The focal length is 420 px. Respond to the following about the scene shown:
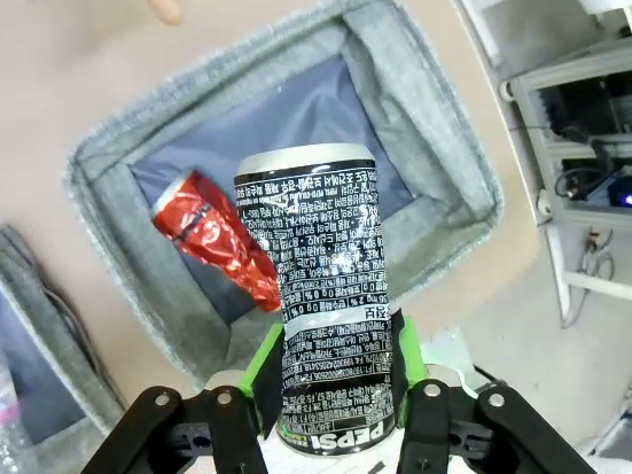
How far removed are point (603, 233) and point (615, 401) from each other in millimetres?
1251

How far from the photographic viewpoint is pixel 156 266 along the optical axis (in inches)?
12.73

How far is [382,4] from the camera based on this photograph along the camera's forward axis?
11.40 inches

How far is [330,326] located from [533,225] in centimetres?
42.4

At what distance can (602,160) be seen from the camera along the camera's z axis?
1.268 meters

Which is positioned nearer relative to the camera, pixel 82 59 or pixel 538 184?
pixel 82 59

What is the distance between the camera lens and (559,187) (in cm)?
147.2

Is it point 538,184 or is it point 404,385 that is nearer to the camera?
point 404,385

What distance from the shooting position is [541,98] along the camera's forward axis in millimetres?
1396

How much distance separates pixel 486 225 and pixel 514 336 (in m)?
1.579

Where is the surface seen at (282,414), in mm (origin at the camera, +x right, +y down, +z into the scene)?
(-12, 62, 137)

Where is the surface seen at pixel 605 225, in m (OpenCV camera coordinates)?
(1.083, -0.041, 1.293)

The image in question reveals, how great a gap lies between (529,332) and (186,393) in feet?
5.731

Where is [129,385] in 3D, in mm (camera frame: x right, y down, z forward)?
(-171, 135, 337)

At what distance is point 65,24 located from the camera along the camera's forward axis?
11.08 inches

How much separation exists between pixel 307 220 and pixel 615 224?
1.565 metres

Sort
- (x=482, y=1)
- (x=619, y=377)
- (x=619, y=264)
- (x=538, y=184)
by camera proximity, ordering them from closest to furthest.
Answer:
(x=482, y=1)
(x=538, y=184)
(x=619, y=264)
(x=619, y=377)

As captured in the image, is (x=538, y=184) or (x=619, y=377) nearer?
(x=538, y=184)

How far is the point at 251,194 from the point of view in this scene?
0.127m

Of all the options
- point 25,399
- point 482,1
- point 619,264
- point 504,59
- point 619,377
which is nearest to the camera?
point 25,399

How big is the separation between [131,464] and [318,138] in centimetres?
31.0

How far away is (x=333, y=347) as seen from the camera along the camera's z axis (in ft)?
0.449

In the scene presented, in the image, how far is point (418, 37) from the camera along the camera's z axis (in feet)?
0.964
